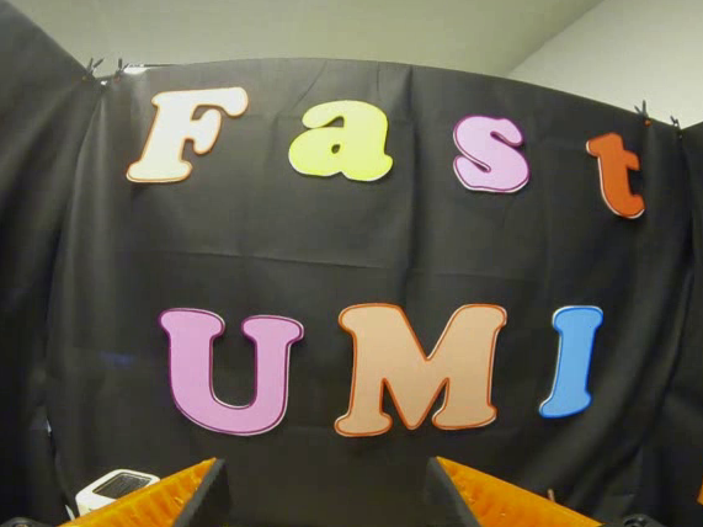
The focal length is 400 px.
Which object has the greater depth, the spot at pixel <142, 21> or the spot at pixel <616, 470>?
Answer:
the spot at pixel <142, 21>
From the camera, how far is the spot at pixel <436, 355>?
Answer:
75.2 cm
Tell me how far it is between the spot at pixel <616, 470> and the spot at pixel <142, 21>.
Answer:
320.1 cm
What is the distance between the spot at pixel <436, 355> and the spot at pixel <518, 392>, measured point to point?
Answer:
22.4 cm
please estimate depth for the spot at pixel <518, 392>
Answer:
76.0 cm
Find the distance between the spot at pixel <353, 468> and the camera.
Answer:
72.5 cm
